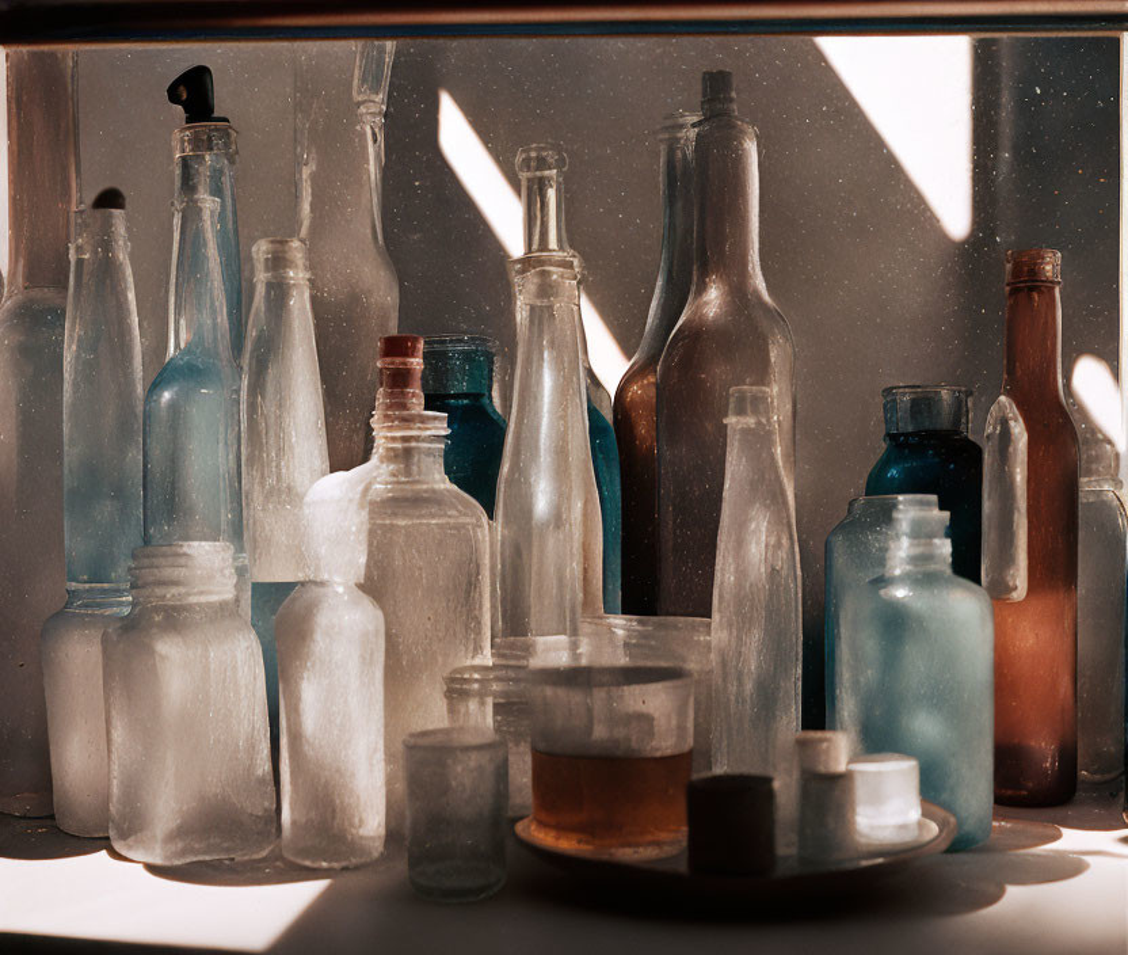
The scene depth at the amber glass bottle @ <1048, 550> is 79.8 centimeters.
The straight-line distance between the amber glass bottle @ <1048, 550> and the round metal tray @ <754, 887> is 26.4 centimeters.
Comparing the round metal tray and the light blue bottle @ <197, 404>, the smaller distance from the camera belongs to the round metal tray.
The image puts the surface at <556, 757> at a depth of 65.0 centimeters.
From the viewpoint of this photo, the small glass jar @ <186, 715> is 69.0 centimeters away.
